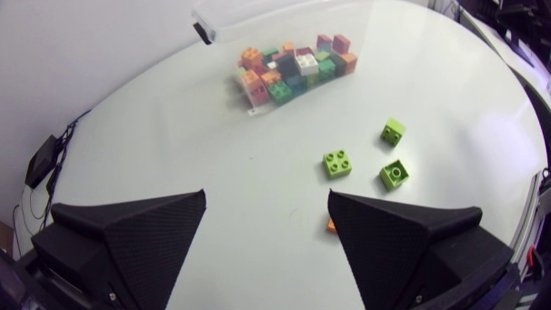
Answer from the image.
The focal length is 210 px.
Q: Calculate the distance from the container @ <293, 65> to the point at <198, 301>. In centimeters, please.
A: Approximately 36.5 cm
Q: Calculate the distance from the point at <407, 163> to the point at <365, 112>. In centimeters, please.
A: Approximately 11.3 cm
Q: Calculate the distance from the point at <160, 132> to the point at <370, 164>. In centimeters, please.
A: Approximately 38.5 cm
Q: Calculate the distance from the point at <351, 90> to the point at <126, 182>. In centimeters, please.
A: Approximately 46.2 cm
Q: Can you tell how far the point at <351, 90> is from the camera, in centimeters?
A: Approximately 35.2 cm
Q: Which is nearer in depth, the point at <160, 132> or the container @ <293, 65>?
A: The container @ <293, 65>
